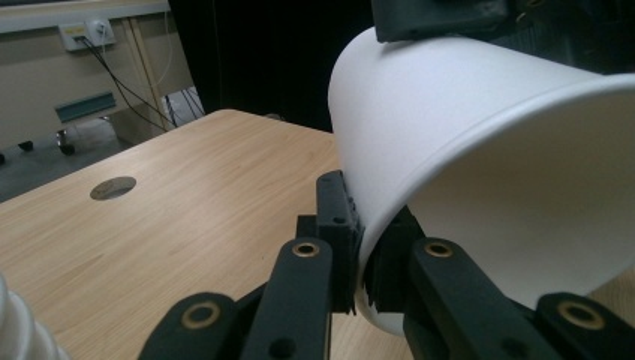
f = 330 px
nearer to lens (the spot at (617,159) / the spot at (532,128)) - The spot at (617,159).
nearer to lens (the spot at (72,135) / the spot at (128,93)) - The spot at (128,93).
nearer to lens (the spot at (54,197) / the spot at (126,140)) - The spot at (54,197).
